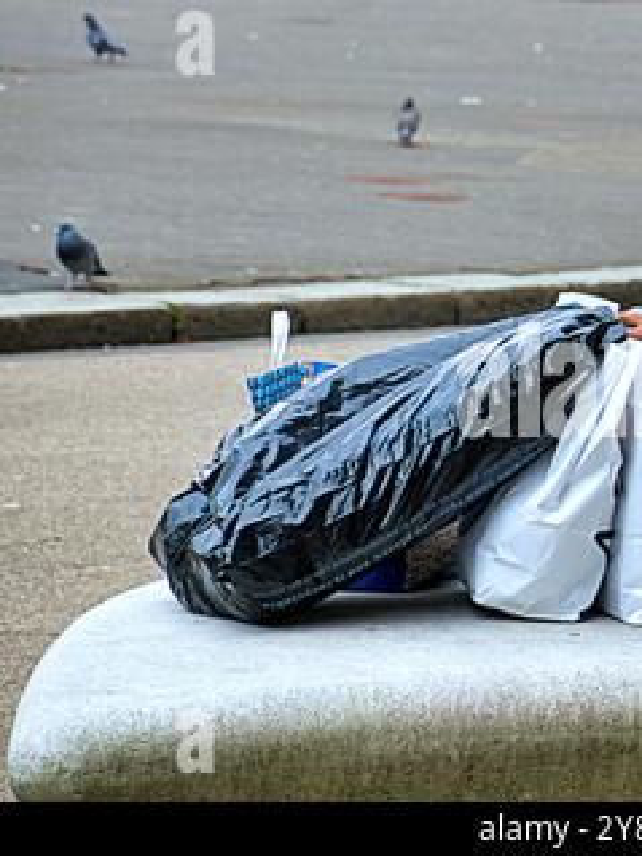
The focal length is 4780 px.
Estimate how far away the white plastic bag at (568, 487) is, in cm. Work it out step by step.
Endpoints: (615, 344), (571, 621)
Real size ~ 39.9 cm
Size in pixels = sqrt((615 - 571)**2 + (621 - 344)**2) = 280 px
Distance = focal length * real size / size in pixels = 4780 * 39.9 / 280 = 681.1 cm
